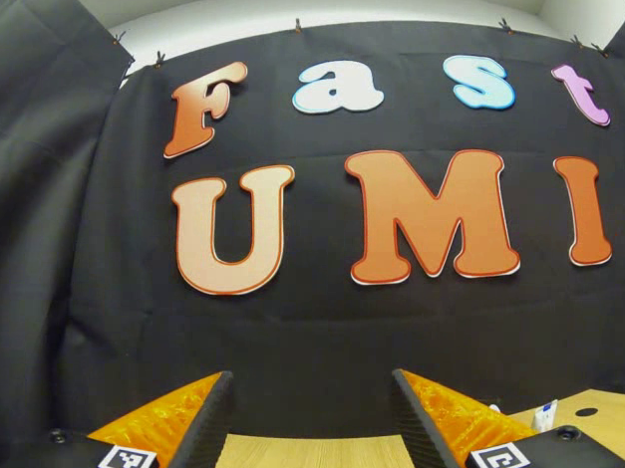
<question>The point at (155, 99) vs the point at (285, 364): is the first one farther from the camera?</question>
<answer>Yes.</answer>
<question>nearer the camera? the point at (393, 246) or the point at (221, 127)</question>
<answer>point at (393, 246)</answer>
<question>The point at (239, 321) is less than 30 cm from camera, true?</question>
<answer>No.</answer>
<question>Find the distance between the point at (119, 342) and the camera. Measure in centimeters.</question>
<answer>59.4</answer>
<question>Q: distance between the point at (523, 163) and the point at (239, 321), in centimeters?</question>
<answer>70.4</answer>
